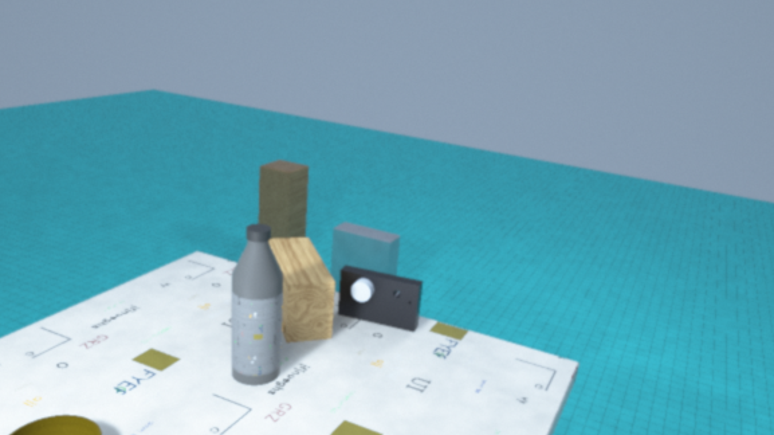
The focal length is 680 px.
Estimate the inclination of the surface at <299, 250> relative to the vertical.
around 90°
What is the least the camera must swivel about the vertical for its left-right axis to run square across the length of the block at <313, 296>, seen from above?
around 20°
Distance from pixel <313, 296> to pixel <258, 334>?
around 5.4 inches
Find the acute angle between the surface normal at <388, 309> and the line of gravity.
around 90°
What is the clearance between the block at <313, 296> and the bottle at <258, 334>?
around 2.2 inches
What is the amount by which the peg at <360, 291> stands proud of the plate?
around 0.6 inches
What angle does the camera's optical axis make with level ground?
around 19°
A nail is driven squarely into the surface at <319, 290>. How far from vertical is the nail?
around 89°
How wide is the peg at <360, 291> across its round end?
around 1.2 inches
